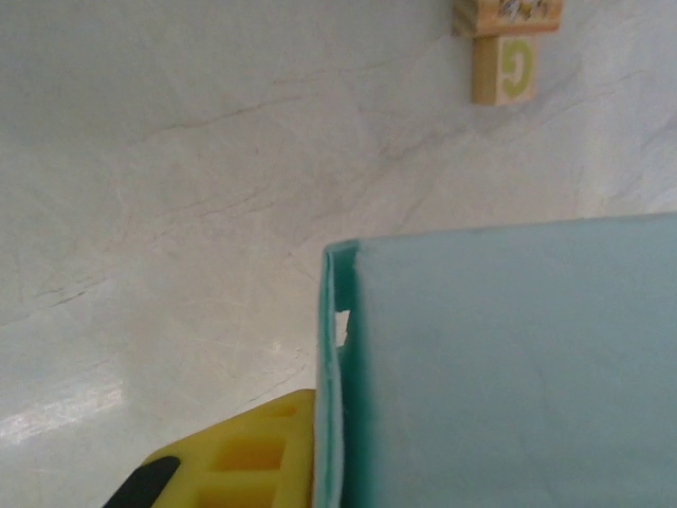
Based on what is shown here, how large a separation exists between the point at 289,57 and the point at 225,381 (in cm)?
13.3

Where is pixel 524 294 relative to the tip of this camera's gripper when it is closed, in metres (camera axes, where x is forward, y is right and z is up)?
(0.013, 0.048, 0.025)

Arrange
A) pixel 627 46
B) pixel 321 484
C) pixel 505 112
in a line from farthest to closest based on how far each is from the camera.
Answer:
pixel 627 46
pixel 505 112
pixel 321 484

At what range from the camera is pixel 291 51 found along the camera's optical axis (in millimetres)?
151

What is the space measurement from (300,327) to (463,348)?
112mm

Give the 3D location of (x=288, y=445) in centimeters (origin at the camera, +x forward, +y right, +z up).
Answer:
(6.7, -0.7, -3.1)

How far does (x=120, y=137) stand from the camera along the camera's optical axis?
0.429 feet

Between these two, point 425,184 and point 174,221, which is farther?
point 425,184

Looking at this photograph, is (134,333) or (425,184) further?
(425,184)

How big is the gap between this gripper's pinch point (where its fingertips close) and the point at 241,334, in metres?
0.09

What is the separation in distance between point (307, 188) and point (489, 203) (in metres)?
0.12

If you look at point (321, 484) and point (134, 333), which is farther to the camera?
point (134, 333)

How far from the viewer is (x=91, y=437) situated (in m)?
0.15

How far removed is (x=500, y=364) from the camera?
0.283 feet

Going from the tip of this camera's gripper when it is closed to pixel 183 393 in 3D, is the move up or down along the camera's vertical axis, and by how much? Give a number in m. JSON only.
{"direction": "down", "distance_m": 0.021}

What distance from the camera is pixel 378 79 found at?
17.4 cm

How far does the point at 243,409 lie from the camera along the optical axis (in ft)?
0.62

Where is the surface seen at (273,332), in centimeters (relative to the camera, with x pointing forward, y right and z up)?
(18.4, -2.6, -3.4)

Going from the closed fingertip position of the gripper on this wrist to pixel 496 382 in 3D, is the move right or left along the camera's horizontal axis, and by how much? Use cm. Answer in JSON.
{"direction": "right", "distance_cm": 3.2}

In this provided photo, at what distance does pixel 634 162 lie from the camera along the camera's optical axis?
31.5 cm

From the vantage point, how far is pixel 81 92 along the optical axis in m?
0.12

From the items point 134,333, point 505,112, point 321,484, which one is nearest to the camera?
point 321,484

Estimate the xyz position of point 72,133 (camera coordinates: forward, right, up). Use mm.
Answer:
(124, -78, 37)

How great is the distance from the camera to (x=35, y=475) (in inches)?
5.81

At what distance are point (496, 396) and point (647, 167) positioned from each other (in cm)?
34.9

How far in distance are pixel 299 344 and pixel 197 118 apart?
0.11 meters
